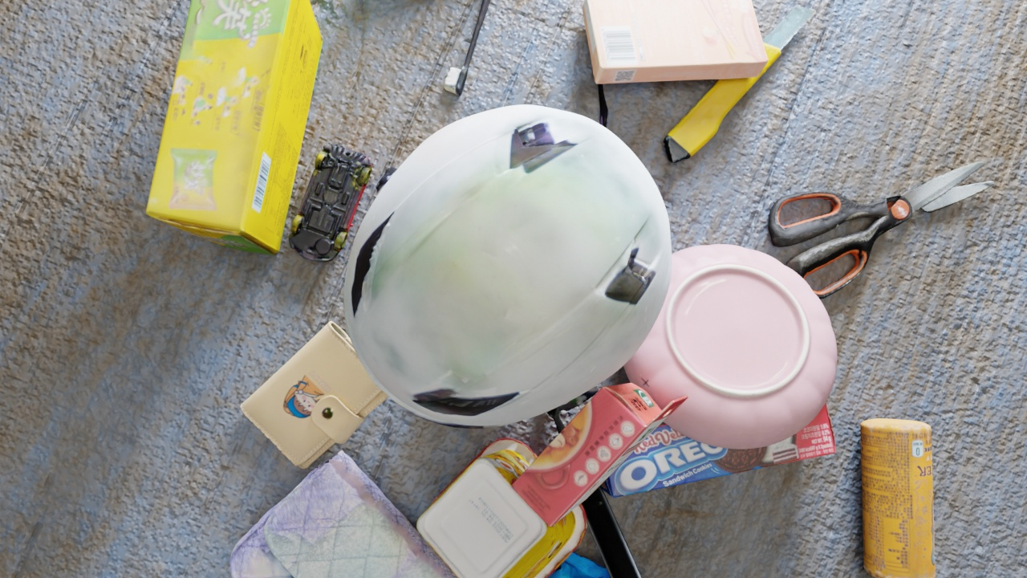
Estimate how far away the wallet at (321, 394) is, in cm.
64.4
